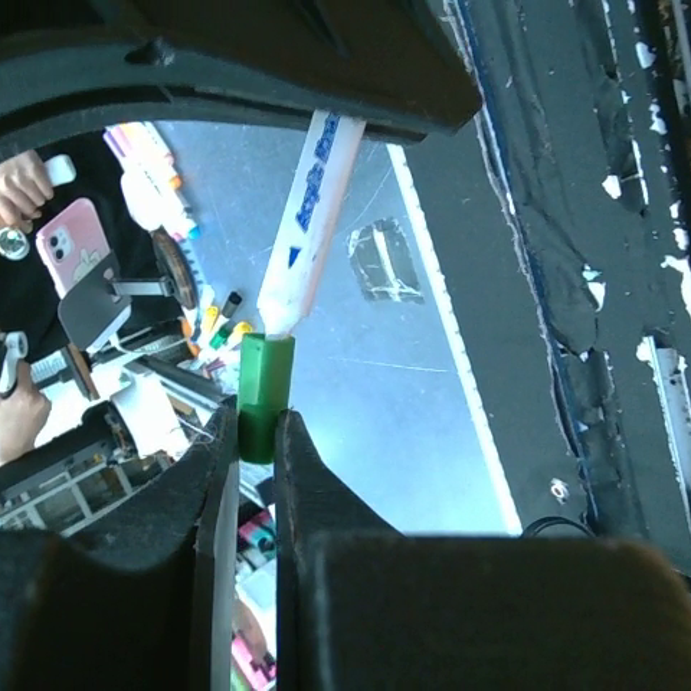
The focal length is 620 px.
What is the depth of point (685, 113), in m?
0.186
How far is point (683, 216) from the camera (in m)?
0.195
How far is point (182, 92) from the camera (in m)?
0.145
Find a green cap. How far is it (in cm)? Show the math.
Position in the image: (264, 387)
Endpoints: (237, 397), (288, 401)
Span in the image = √((288 − 237)² + (401 − 397)²) = 51 px
True span ≈ 1.2 cm
Depth = focal length × true span / span in the image = 620 × 1.2 / 51 = 14.6 cm
